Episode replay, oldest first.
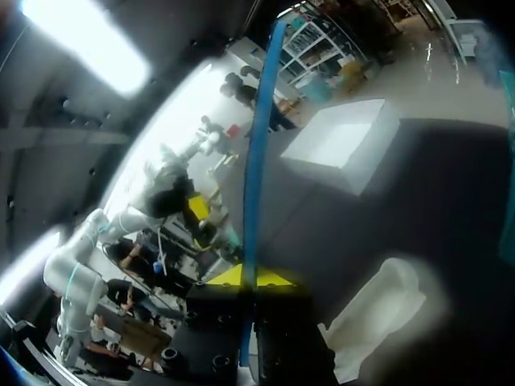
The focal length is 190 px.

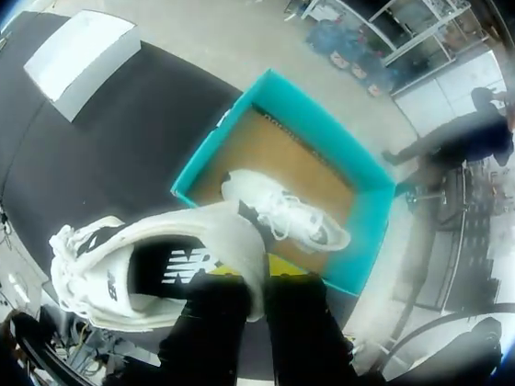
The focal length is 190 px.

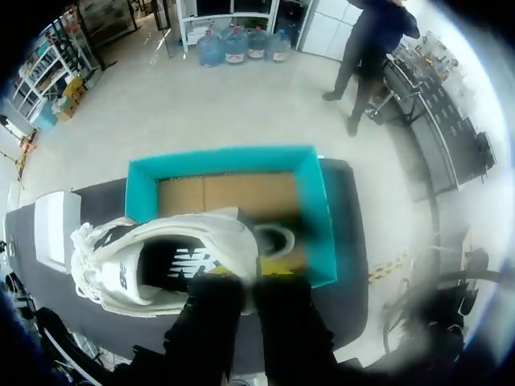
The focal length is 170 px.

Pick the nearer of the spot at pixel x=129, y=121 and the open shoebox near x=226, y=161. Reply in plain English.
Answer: Pretty sure it's the open shoebox near x=226, y=161.
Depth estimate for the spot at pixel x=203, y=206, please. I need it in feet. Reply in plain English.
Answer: About 1.4 ft.
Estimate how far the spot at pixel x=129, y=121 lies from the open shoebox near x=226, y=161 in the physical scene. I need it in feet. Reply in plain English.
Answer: I'd say 5.6 ft.
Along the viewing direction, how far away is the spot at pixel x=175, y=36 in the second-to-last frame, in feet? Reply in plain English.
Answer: Depth: 3.9 ft.
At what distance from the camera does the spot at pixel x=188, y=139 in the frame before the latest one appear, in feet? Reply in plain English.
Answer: Depth: 1.3 ft.
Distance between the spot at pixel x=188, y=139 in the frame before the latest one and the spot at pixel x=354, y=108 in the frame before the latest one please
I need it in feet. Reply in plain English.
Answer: Roughly 6.2 ft.
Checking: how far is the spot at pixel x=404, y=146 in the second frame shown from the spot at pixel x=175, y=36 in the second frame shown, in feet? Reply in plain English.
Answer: About 9.6 ft, straight-line.
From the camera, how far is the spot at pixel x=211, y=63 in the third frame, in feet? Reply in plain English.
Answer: The spot at pixel x=211, y=63 in the third frame sits about 5.0 ft away.
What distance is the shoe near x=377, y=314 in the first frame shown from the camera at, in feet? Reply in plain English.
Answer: Around 0.6 ft.
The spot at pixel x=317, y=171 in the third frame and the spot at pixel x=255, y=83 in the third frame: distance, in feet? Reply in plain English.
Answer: Roughly 5.5 ft.
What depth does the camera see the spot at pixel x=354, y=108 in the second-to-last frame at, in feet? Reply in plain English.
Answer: About 5.6 ft from the camera.
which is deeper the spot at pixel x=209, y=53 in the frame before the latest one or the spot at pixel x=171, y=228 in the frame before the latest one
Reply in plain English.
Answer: Probably the spot at pixel x=209, y=53 in the frame before the latest one.
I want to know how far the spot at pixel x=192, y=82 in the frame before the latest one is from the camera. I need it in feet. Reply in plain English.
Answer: It's roughly 1.4 ft from the lens.
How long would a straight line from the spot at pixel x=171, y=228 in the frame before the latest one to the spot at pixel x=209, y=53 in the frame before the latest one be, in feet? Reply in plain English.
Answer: That's roughly 5.5 ft.
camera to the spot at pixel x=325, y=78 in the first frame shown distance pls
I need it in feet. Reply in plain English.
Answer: 10.3 ft or so.
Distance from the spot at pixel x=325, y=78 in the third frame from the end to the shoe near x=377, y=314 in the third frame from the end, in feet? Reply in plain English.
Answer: Best guess: 13.4 ft.
